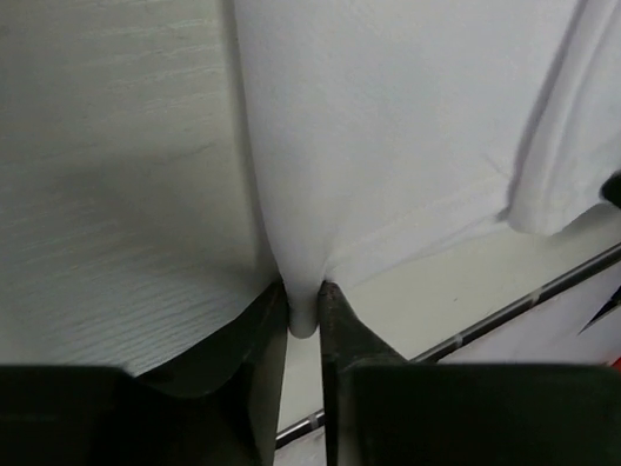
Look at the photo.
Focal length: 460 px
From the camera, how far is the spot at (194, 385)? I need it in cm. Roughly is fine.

About 7 cm

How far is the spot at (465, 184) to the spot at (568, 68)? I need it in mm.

About 50 mm

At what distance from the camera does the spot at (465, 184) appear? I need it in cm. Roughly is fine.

About 17 cm

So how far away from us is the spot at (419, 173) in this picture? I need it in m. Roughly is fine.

About 0.15 m

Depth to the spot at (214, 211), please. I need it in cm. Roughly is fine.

About 12 cm

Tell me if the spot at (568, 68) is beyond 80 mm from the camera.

Yes

